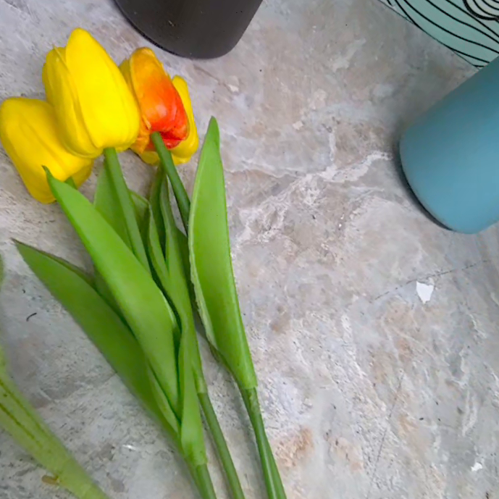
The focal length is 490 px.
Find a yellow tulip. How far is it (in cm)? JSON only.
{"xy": [84, 81], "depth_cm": 19.4}
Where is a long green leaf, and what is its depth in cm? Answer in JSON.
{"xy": [209, 235], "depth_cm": 23.0}
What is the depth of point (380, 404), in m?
0.295
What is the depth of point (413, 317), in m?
0.340
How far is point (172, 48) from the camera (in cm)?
31.6
